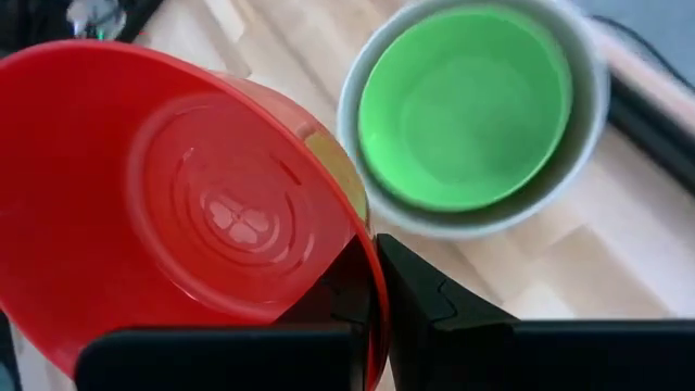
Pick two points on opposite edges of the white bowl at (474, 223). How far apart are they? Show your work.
Real size ≈ 14.9 cm
Opposite edges: (338, 119), (605, 119)
Size in pixels = 605 - 338 = 267 px
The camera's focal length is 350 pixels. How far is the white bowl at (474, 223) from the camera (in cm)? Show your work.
Distance from the camera = focal length * real size / size in pixels = 350 * 14.9 / 267 = 19.5 cm
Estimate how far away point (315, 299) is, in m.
0.066
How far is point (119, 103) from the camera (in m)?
0.111
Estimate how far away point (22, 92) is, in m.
0.096
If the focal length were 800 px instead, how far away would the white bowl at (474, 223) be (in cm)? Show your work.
Distance from the camera = focal length * real size / size in pixels = 800 * 14.9 / 267 = 44.6 cm
